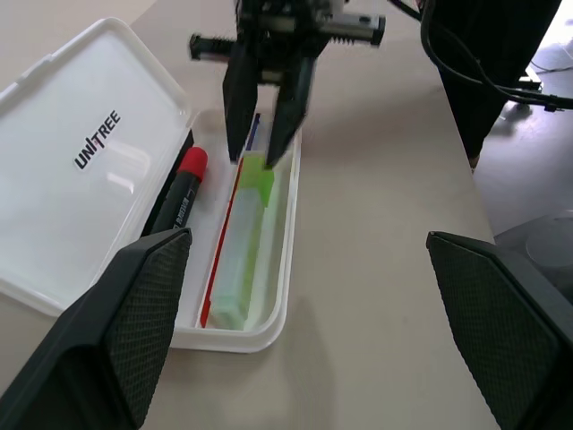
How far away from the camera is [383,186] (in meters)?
0.245

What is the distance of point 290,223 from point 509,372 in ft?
0.524

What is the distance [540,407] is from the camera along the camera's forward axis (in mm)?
60

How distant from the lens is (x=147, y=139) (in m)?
0.265

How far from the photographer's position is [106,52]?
0.254m

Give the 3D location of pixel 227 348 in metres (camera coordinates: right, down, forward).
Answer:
(-0.028, 0.064, 0.171)

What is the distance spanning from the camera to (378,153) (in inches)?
10.57

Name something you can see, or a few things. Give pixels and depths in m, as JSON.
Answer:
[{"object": "pale green highlighter", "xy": [240, 261], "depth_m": 0.204}, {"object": "red marker", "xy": [180, 193], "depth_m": 0.238}]

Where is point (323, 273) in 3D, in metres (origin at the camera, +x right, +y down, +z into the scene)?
(0.022, 0.032, 0.201)

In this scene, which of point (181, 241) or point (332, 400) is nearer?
point (181, 241)

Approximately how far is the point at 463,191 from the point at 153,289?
225 mm

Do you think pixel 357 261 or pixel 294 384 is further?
pixel 357 261

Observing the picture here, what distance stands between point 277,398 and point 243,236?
0.306ft

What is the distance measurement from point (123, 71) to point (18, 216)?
0.143 meters

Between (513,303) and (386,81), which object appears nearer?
(513,303)

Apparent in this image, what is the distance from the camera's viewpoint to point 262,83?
0.714 ft

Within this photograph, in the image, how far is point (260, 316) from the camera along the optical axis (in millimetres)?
182

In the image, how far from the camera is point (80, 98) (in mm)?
225
